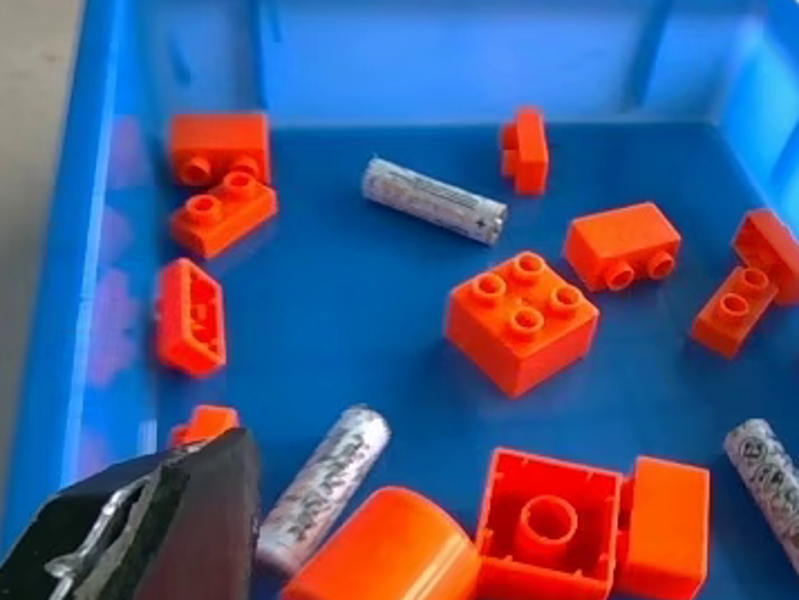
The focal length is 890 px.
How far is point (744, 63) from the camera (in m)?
0.321
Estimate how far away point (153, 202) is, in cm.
26.7
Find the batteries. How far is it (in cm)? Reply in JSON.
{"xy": [433, 200], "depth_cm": 27.7}
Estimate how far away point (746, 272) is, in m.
0.269
